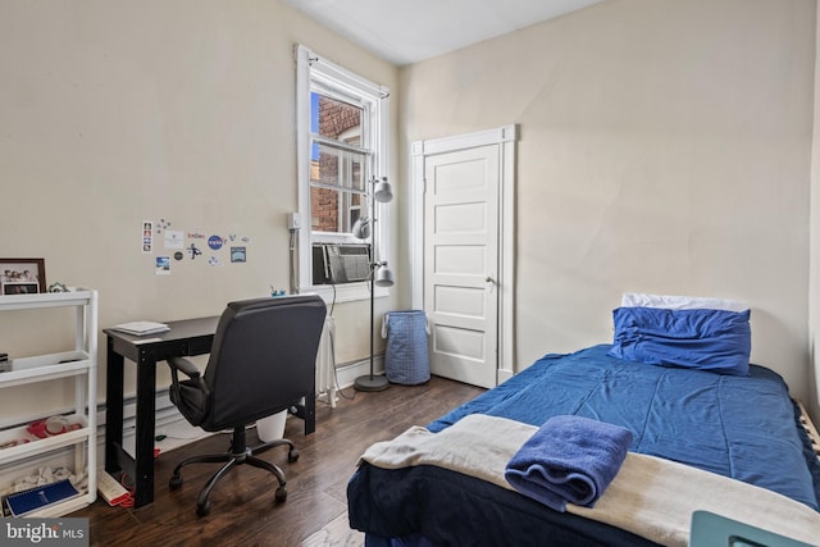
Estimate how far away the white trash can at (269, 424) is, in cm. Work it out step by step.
Edges: (286, 410), (260, 441)
Actual size ≈ 24.5 cm
Size in the image = √((286 − 260)² + (441 − 410)²) = 40 px
Focal length ≈ 420 px
Depth = focal length × actual size / size in the image = 420 × 24.5 / 40 = 257.2 cm
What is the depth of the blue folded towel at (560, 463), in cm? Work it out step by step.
Edges: (588, 417), (544, 504)
Actual size ≈ 25.7 cm
Size in the image = √((588 − 544)² + (504 − 417)²) = 97 px
Depth = focal length × actual size / size in the image = 420 × 25.7 / 97 = 111.3 cm
